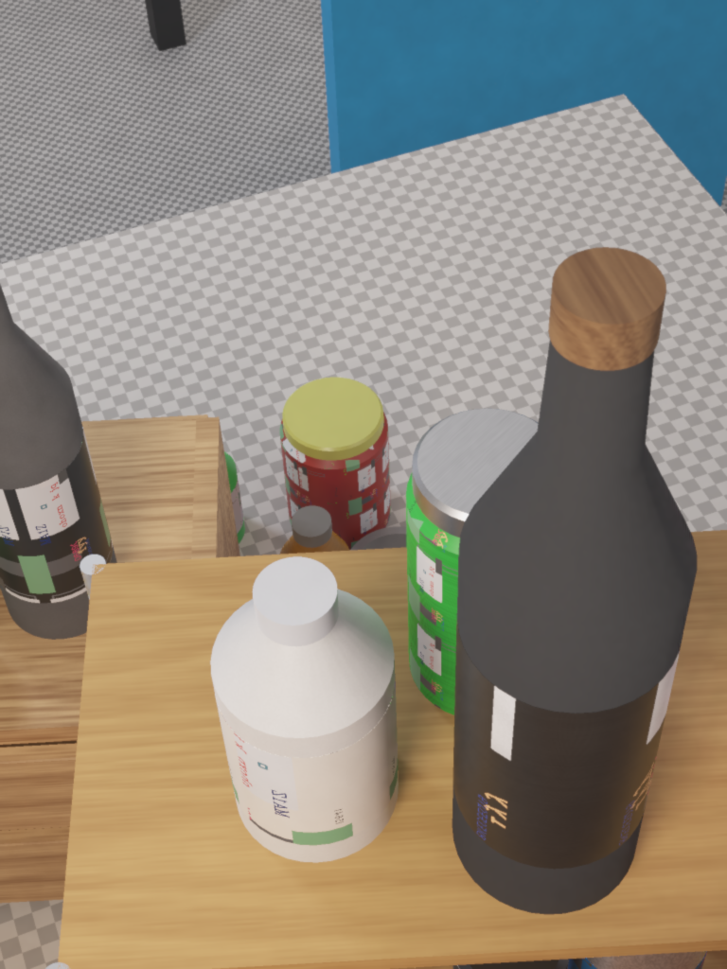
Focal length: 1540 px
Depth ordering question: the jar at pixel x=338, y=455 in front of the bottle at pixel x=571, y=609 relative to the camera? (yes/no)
No.
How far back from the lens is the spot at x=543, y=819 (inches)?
~21.8in.
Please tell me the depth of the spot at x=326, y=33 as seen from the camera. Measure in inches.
~88.7in.
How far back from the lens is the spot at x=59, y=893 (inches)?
~43.2in.
